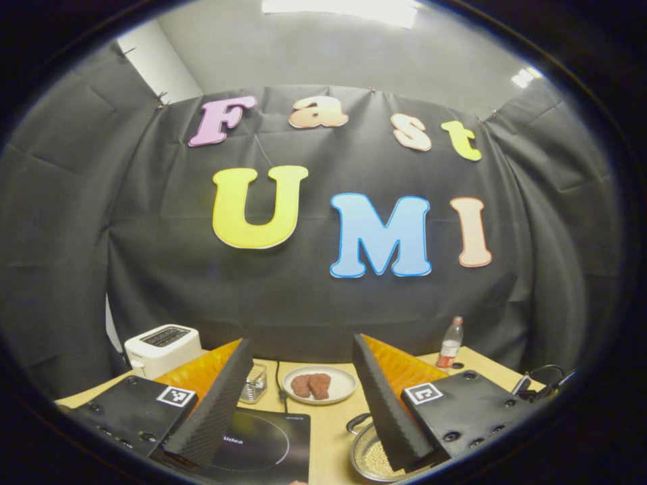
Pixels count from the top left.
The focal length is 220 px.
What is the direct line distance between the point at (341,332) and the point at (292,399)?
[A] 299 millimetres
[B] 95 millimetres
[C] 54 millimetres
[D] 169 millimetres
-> [A] 299 millimetres
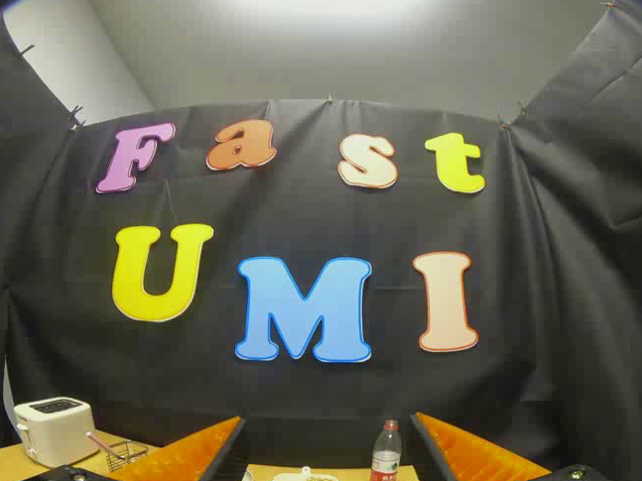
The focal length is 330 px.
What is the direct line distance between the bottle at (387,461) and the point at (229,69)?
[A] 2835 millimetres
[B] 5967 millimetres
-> [A] 2835 millimetres
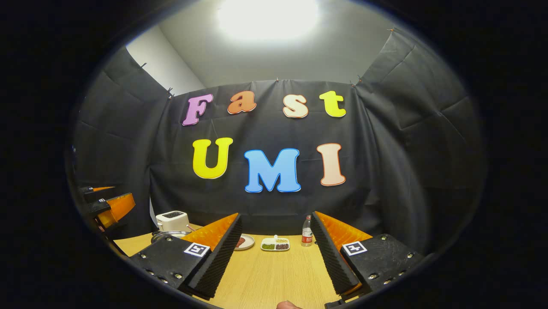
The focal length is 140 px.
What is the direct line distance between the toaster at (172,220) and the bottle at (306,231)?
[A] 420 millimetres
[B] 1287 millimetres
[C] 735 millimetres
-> [C] 735 millimetres
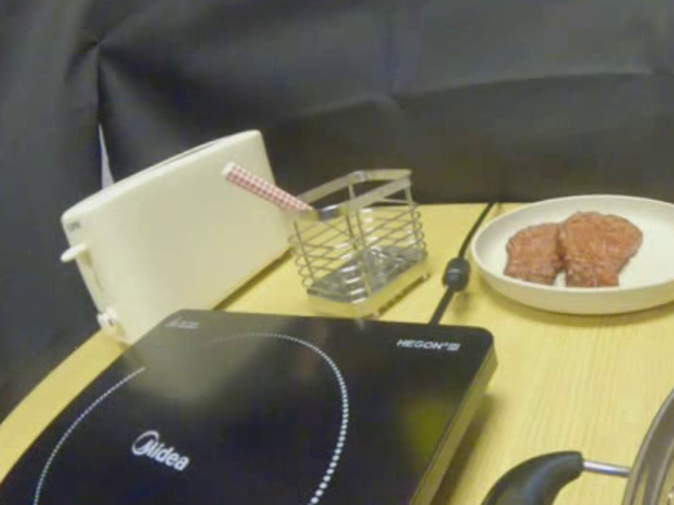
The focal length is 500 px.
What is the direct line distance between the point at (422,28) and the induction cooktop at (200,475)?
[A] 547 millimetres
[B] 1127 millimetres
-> [A] 547 millimetres
